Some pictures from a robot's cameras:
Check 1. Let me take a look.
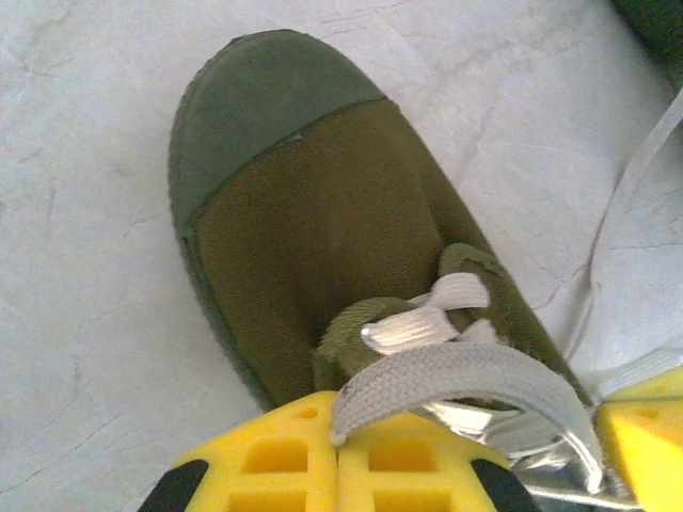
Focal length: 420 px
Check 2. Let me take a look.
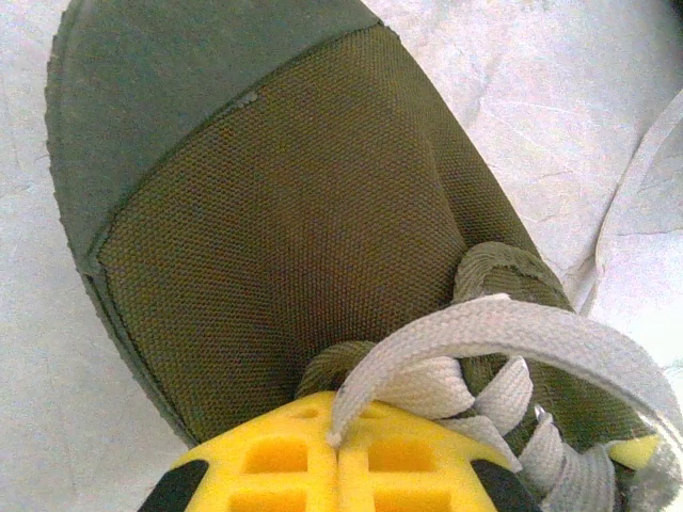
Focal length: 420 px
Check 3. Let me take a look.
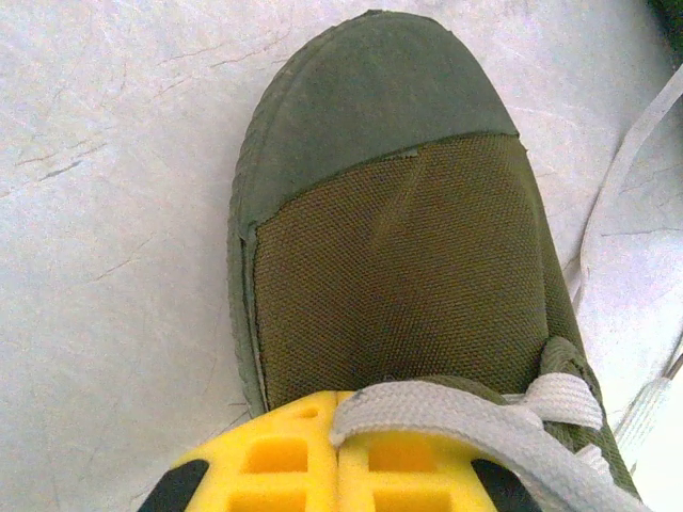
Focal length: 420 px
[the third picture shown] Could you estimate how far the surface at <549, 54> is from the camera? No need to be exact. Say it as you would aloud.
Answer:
nineteen centimetres
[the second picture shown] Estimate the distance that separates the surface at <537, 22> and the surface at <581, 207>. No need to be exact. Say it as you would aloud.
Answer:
eight centimetres
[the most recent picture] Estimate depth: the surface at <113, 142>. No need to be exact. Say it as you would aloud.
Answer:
eleven centimetres
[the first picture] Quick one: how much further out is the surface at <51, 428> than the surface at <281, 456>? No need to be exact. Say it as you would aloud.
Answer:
six centimetres
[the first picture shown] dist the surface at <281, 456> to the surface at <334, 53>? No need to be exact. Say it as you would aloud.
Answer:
fourteen centimetres
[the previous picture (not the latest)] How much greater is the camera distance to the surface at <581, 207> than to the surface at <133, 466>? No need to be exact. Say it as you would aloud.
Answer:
eight centimetres
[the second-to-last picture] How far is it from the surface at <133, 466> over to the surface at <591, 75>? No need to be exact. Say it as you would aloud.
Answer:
twenty-three centimetres
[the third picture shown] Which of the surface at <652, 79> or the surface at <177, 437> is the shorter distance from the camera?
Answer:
the surface at <177, 437>
